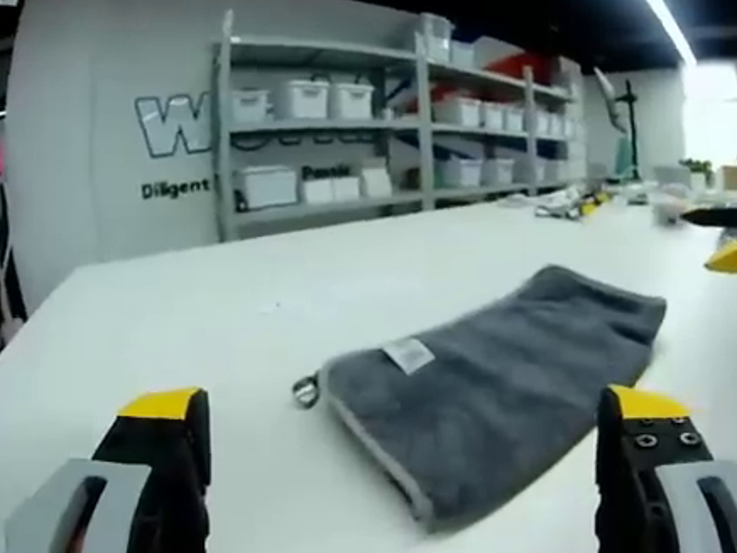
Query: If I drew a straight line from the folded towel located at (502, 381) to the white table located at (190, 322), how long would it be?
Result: roughly 0.42 m
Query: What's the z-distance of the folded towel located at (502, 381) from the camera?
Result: roughly 0.26 m
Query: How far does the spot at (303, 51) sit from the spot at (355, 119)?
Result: roughly 0.65 m
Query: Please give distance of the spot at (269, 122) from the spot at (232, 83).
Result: roughly 0.78 m
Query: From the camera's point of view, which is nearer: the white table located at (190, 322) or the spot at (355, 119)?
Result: the white table located at (190, 322)
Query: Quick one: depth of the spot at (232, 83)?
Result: roughly 2.38 m
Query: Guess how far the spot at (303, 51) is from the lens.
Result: roughly 2.16 m
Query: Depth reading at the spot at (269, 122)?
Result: roughly 2.05 m
